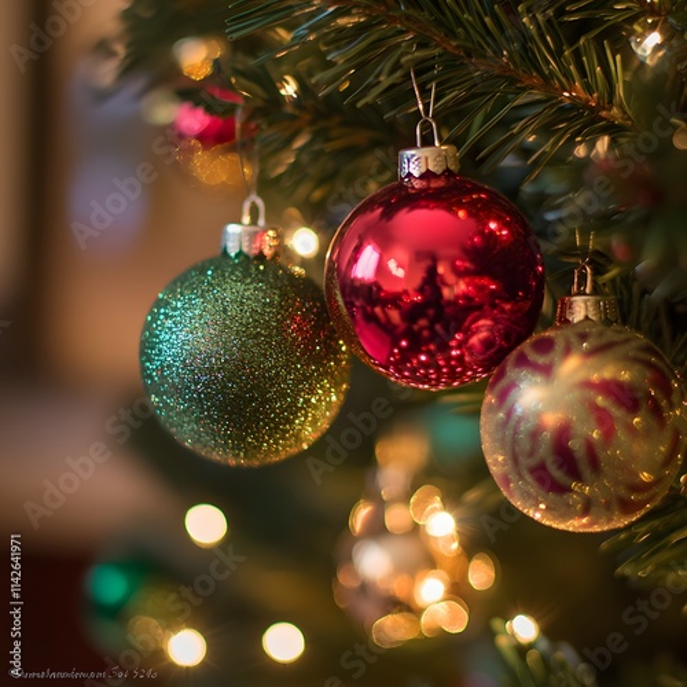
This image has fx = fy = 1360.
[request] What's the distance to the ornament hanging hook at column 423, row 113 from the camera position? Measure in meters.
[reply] about 0.448 m
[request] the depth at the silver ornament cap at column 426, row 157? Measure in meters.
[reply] about 0.443 m
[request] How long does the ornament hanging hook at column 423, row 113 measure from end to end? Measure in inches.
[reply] about 1.0 in
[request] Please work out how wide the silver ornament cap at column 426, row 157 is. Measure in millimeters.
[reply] about 20 mm
